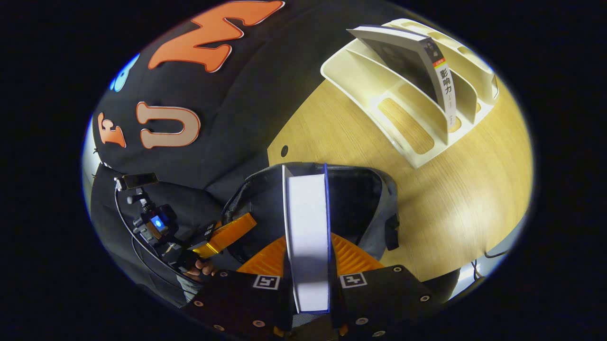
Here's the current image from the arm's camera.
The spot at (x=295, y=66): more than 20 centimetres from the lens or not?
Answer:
yes
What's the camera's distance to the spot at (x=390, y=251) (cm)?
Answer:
25.5
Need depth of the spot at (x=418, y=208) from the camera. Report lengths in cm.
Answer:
22.8
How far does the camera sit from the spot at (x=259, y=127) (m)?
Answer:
0.653
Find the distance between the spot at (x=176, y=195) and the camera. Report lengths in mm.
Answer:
699
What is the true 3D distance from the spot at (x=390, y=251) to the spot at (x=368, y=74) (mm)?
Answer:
451
